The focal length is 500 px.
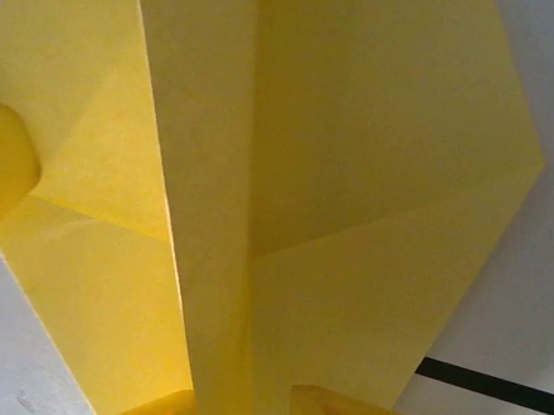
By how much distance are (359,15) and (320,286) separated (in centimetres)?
4.9

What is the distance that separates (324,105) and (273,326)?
0.044 m

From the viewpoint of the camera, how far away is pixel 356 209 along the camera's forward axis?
0.303 ft

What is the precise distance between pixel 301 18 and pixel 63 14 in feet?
0.139

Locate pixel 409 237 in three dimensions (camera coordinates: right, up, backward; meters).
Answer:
(0.023, -0.005, -0.090)

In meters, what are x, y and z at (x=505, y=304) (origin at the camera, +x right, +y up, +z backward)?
(0.040, -0.017, -0.090)

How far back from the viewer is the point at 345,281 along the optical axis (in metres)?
0.095

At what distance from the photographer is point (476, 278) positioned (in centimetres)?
9.1

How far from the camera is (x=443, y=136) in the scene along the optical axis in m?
0.086

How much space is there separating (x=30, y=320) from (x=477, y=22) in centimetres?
13.2

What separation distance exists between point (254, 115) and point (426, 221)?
3.6 cm

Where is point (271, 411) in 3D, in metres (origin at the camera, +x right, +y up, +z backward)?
(-0.001, -0.043, -0.102)

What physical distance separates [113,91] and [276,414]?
72mm

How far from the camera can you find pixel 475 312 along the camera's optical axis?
92 mm

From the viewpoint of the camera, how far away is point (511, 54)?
85mm

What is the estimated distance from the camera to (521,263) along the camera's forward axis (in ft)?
0.290

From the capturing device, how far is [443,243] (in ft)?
0.292

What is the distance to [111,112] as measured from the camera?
9.0 cm
